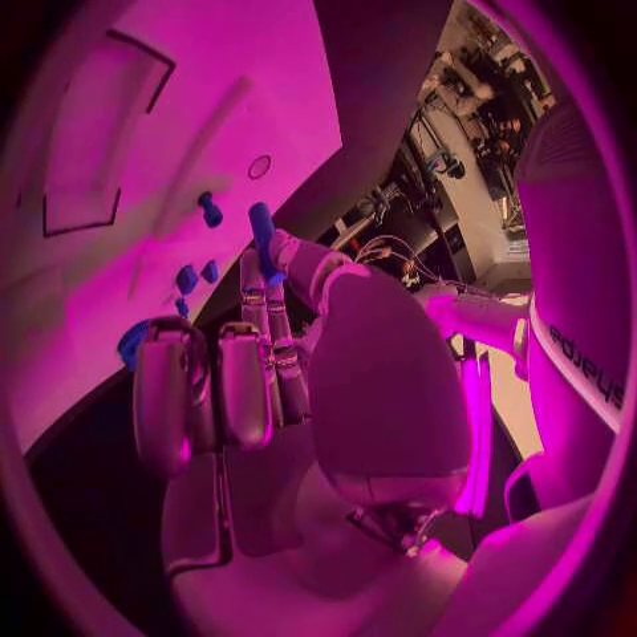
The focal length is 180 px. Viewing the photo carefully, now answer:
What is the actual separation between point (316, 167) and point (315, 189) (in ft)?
0.187

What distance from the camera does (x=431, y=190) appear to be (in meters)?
0.447

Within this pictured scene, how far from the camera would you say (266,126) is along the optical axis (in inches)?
3.89

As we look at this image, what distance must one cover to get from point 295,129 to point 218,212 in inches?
3.45

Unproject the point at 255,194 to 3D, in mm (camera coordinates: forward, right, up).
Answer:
(161, -61, 102)

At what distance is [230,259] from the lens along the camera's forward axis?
24.7 cm

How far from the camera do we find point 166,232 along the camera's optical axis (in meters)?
0.104

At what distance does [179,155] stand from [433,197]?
646mm

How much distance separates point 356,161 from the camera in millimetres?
263

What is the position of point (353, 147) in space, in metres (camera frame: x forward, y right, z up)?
(0.216, 0.058, 0.203)

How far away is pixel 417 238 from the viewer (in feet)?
3.842

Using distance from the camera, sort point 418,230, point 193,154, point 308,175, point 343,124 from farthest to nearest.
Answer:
point 418,230 → point 308,175 → point 343,124 → point 193,154

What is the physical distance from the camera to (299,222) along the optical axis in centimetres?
35.1

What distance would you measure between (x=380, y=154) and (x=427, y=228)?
3.653ft

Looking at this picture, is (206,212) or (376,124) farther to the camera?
(376,124)

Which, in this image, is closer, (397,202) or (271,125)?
(271,125)

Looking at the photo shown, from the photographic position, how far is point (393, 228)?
1.247 meters

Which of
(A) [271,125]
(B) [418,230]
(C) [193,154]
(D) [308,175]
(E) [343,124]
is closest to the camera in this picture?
(C) [193,154]

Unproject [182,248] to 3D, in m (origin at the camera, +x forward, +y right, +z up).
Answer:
(0.135, -0.124, 0.052)

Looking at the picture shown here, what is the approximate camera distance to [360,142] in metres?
0.211

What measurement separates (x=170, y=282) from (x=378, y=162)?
1.423ft

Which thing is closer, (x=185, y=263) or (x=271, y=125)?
(x=271, y=125)

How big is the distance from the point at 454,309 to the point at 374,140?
0.372m
